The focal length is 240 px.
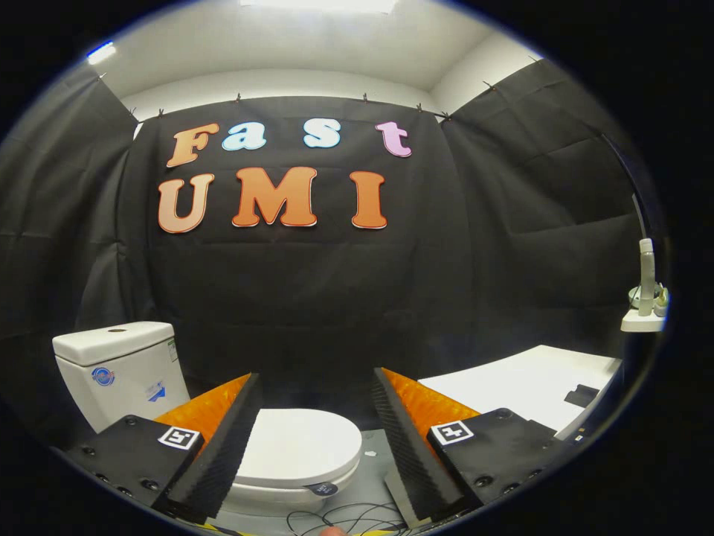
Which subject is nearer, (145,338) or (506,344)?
(145,338)

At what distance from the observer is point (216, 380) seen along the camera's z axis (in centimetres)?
95.6

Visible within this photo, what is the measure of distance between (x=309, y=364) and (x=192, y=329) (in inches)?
24.26

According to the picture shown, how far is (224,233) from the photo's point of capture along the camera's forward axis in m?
0.996

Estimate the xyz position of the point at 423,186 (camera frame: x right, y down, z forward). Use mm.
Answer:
(375, -505, 1234)

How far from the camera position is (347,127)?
1183mm

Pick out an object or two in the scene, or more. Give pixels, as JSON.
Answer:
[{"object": "white tabletop", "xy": [518, 383]}, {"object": "white toilet", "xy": [296, 450]}]

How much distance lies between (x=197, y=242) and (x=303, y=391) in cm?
98.5

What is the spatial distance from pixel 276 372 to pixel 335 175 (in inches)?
44.68

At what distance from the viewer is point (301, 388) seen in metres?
1.023

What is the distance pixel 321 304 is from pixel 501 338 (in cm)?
100.7

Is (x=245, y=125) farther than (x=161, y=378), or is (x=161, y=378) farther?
(x=245, y=125)

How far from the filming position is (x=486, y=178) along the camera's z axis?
1.184 m

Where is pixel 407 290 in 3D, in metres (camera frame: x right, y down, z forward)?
(0.246, 0.123, 1.162)

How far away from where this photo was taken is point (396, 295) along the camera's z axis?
3.755ft

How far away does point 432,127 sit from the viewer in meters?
1.318

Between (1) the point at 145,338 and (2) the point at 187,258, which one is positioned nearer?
(1) the point at 145,338

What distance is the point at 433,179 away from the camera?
1251 millimetres
